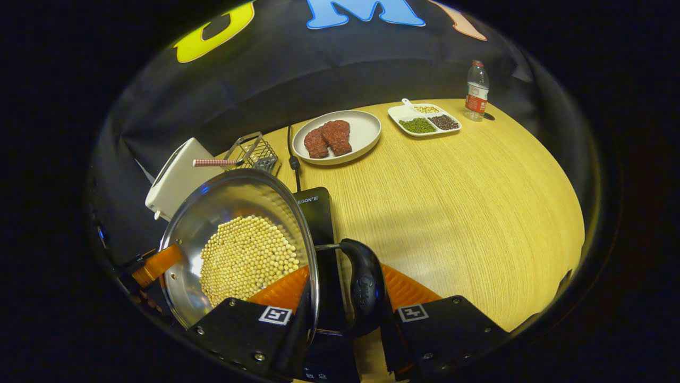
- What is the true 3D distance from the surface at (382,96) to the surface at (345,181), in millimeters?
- Around 368 millimeters
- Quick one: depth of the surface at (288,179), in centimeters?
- Around 32.9 centimeters
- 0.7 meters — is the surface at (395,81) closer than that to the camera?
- Yes
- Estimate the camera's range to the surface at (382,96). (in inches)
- Around 17.1 inches
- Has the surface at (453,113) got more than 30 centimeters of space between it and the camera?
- Yes
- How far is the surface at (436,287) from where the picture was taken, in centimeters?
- Around 15.7 centimeters
